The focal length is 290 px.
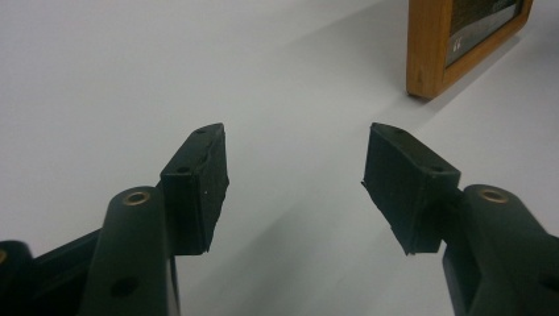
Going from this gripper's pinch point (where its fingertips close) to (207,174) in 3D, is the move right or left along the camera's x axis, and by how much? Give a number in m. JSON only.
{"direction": "left", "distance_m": 0.025}

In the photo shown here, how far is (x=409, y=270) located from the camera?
12.7 cm

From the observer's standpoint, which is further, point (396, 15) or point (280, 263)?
point (396, 15)

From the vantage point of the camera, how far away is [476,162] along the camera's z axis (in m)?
0.17

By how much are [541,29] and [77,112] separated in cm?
41.8

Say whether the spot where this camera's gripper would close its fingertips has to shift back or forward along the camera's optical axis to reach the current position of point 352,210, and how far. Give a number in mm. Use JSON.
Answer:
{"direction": "forward", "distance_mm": 36}

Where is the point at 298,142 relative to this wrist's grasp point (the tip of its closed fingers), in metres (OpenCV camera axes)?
(0.006, -0.004, 0.061)

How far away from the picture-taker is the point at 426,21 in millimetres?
165

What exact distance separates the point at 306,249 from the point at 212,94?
0.385 ft

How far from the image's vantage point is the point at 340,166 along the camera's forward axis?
160 mm

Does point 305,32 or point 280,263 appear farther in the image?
point 305,32

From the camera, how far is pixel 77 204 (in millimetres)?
136

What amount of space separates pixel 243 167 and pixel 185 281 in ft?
0.20

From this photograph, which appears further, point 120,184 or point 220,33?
point 220,33

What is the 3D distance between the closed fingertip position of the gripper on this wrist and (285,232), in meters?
0.05

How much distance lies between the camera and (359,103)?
194 mm

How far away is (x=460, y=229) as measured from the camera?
7.1 centimetres

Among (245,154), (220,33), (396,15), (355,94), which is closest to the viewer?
(245,154)

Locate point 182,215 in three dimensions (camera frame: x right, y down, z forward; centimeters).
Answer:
(-2.6, 1.5, 7.6)

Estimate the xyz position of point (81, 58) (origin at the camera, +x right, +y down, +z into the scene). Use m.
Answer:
(-0.142, -0.071, 0.202)

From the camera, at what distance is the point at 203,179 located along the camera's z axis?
0.08 metres

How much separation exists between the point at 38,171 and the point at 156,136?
0.06 meters

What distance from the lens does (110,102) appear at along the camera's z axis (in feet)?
0.58

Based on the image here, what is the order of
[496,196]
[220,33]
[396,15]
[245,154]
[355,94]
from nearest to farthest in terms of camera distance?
[496,196] < [245,154] < [355,94] < [220,33] < [396,15]

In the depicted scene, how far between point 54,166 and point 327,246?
0.475 ft

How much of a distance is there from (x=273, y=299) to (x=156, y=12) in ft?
0.82

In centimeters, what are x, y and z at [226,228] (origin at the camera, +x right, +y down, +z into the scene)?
(-2.5, 3.3, 13.3)
